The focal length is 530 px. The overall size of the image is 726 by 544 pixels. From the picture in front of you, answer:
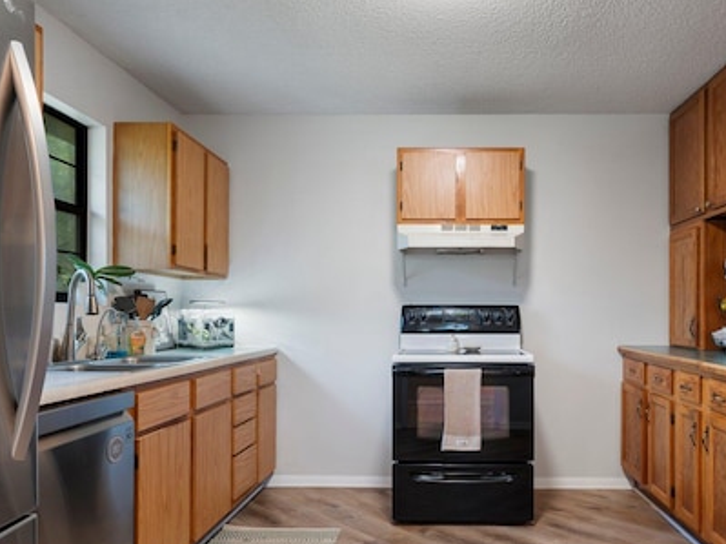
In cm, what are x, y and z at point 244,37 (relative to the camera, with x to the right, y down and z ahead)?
(-52, -107, 264)

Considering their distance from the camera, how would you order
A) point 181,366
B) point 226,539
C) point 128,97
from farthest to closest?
point 128,97 > point 226,539 > point 181,366

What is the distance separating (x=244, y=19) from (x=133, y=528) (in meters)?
2.07

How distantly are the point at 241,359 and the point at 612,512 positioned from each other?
2187mm

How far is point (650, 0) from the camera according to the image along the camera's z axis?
211 cm

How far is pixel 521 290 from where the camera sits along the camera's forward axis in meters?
3.32

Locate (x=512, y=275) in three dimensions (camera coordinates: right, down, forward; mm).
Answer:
(969, 27, 3334)

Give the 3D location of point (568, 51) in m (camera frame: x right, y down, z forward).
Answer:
(1.01, -1.06, 2.56)

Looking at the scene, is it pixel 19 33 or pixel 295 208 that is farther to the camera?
pixel 295 208

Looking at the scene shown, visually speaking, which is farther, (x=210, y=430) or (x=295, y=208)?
(x=295, y=208)

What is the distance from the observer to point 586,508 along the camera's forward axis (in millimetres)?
2778

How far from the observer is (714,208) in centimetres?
264

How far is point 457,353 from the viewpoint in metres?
3.00

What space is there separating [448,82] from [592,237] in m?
1.32

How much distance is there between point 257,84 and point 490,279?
1.77 metres

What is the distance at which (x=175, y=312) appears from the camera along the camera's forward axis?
11.5 feet

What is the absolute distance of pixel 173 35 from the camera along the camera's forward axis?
2676mm

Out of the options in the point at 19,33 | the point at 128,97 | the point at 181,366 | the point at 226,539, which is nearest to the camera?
the point at 19,33

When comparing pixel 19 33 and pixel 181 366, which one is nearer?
pixel 19 33

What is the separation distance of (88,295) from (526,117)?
2.66m

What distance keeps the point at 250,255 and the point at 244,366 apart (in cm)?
91

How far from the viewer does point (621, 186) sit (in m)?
3.29

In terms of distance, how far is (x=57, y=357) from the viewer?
238cm
